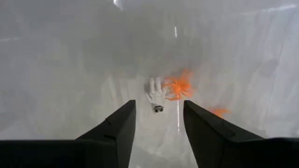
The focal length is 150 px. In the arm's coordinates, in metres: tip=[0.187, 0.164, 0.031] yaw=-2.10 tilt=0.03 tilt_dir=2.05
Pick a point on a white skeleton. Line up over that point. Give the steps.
White skeleton: at (155, 92)
Spot straight below the gripper: (160, 89)
Error right in the image ≈ -0.005 m
Error up in the image ≈ -0.002 m
Image right, in the arm's axes = (cos(yaw), sin(yaw)) = (cos(-2.10), sin(-2.10)) = (-0.505, -0.863)
Image up, in the arm's axes = (-sin(yaw), cos(yaw)) = (0.863, -0.505)
Move = error right × image right + error up × image up = -0.005 × (-0.505, -0.863) + (-0.002) × (0.863, -0.505) = (0.001, 0.005) m
New position = tip + move = (0.187, 0.164) + (0.001, 0.005) = (0.188, 0.169) m
Length of the move = √(0.001² + 0.005²) = 0.005 m
Already lined up (within 0.02 m)? 0.005 < 0.02, so yes
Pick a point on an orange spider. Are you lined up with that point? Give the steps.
Orange spider: at (177, 87)
Spot straight below the gripper: (160, 89)
Error right in the image ≈ 0.016 m
Error up in the image ≈ 0.002 m
Image right, in the arm's axes = (cos(yaw), sin(yaw)) = (cos(-2.10), sin(-2.10)) = (-0.505, -0.863)
Image up, in the arm's axes = (-sin(yaw), cos(yaw)) = (0.863, -0.505)
Move = error right × image right + error up × image up = 0.016 × (-0.505, -0.863) + 0.002 × (0.863, -0.505) = (-0.006, -0.015) m
New position = tip + move = (0.187, 0.164) + (-0.006, -0.015) = (0.181, 0.149) m
Length of the move = √((-0.006)² + (-0.015)²) = 0.016 m
Lined up (within 0.02 m)? 0.016 < 0.02, so yes
